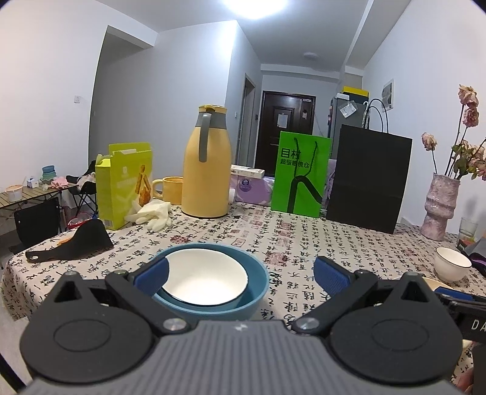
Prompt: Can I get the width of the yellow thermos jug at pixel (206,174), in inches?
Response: 5.5 inches

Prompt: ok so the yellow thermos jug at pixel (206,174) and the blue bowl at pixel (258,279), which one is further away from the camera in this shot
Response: The yellow thermos jug

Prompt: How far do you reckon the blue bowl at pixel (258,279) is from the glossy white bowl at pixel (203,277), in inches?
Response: 3.4 inches

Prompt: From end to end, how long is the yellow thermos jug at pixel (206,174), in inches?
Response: 12.8 inches

